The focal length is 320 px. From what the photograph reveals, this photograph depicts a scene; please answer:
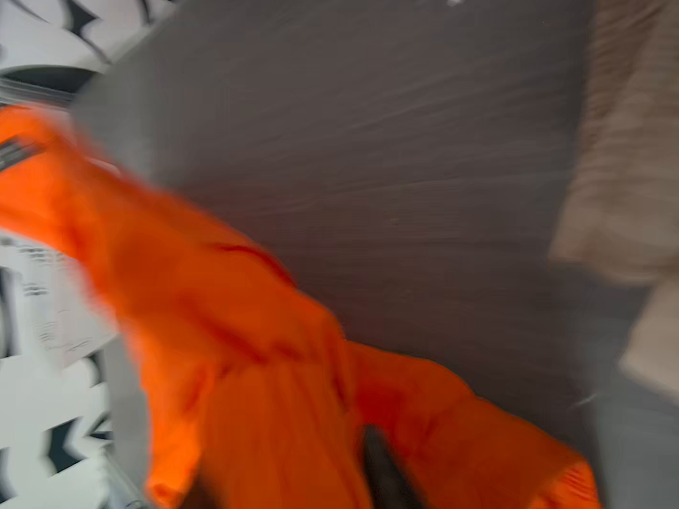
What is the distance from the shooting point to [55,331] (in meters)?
0.412

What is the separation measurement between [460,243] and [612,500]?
0.451 feet

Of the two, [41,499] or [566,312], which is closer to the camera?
[566,312]

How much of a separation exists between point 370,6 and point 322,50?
4.2 centimetres

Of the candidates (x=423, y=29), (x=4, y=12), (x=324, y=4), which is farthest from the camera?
(x=4, y=12)

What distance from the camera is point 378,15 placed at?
21.4 centimetres

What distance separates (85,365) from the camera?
2.159ft

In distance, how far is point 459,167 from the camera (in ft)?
0.647

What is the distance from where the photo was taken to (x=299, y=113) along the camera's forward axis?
258 mm

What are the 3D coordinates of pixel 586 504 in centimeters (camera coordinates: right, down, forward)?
(11.9, 11.5, 17.3)

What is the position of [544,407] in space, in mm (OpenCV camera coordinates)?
(109, 77, 187)

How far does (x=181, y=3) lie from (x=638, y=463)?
0.494 meters

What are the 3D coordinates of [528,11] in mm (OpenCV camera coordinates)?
(92, -112, 172)

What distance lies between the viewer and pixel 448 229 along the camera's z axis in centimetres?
20.4

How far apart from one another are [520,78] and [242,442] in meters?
0.199

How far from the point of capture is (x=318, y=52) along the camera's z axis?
242mm

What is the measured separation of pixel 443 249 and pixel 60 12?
52.9cm

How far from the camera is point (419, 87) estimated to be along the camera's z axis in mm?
205

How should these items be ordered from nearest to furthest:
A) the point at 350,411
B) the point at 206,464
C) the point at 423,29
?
the point at 206,464 → the point at 350,411 → the point at 423,29

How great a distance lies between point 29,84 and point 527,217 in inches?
31.85

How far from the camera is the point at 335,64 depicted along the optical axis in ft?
0.773

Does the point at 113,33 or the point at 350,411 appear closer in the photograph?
the point at 350,411

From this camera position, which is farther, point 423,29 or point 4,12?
point 4,12
